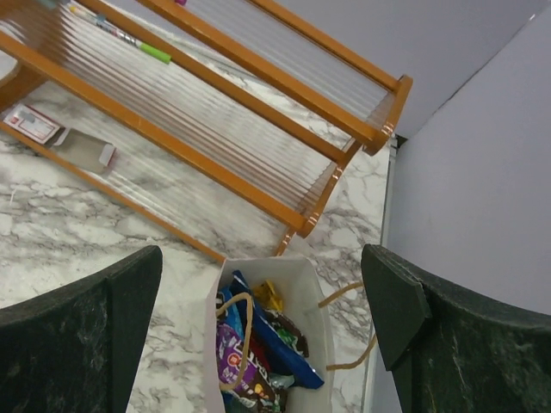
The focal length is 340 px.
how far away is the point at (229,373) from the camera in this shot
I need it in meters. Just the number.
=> 0.306
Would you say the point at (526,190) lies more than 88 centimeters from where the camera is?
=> No.
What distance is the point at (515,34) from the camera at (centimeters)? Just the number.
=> 54.6
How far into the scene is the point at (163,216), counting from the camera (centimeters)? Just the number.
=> 51.9
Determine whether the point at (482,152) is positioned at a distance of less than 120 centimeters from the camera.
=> Yes.
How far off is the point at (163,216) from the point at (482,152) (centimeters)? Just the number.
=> 50.3
